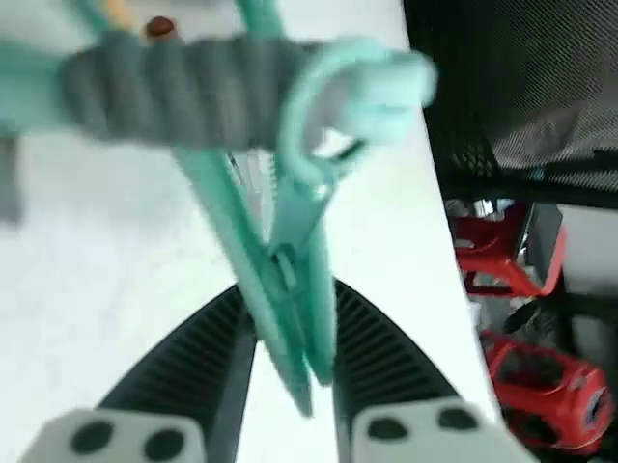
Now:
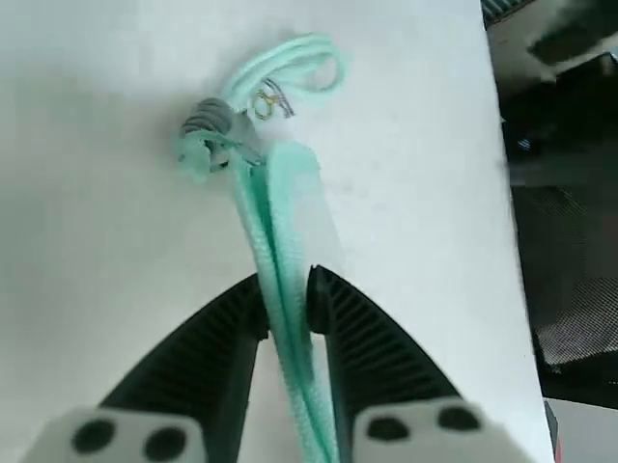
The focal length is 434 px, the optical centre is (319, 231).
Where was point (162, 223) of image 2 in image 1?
out of view
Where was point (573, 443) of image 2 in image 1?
[583, 242]
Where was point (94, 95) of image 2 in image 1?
out of view
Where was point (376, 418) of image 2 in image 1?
on the gripper
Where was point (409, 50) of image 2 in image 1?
out of view
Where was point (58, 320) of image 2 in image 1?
out of view
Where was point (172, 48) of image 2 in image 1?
out of view
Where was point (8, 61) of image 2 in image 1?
out of view
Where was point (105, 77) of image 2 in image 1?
out of view
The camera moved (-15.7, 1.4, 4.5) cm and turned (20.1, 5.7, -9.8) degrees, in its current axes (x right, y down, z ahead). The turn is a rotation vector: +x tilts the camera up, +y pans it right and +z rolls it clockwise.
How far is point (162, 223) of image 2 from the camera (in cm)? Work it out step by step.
Same point in image 1: out of view, so can't triangulate
Estimated depth ≈ 17.8 cm
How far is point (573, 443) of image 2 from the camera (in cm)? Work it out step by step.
Same point in image 1: (583, 242)
Lens distortion: small
With the camera's turn undone = (583, 242) rotated by (-20.1, -5.7, 9.8) degrees = (528, 441)
Parallax in x = 528 - 573 = -45 px
Pixels from centre = 528 - 319 = 209 px
Depth = (focal length * move right - pixels from centre * move ahead) / parallax = (434 * (-15.7) - 209 * 4.5) / (-45) = (-6813.8 - 940.5) / (-45) = -7754.3 / (-45) = 172.3 cm
